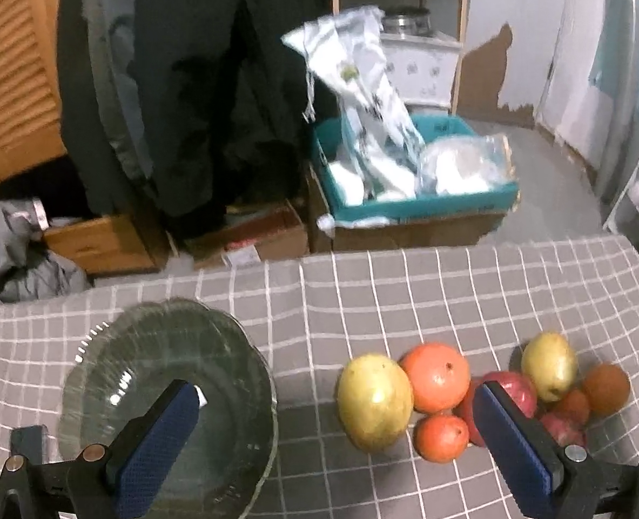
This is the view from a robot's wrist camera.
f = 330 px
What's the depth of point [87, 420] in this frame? 0.258 meters
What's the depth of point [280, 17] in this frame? 0.427 meters
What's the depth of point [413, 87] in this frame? 0.664 meters
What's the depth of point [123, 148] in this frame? 0.488 meters
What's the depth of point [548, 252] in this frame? 0.386 meters
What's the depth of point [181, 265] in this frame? 0.882 meters
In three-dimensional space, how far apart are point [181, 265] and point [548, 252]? 0.869 meters
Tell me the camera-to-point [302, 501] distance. 0.217 meters
